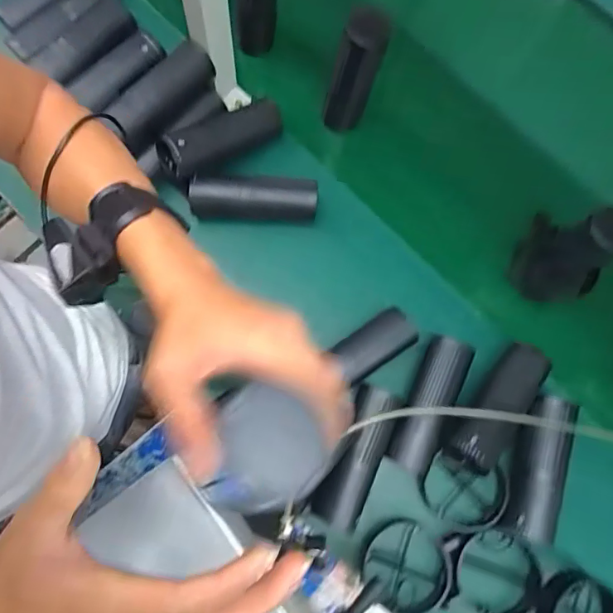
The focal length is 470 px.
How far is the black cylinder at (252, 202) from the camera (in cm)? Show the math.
Opposite edges: (186, 197), (318, 199)
True span ≈ 17.4 cm
Span in pixels = √((318 − 186)² + (199 − 197)²) = 132 px
Depth = focal length × true span / span in pixels = 470 × 17.4 / 132 = 62.0 cm
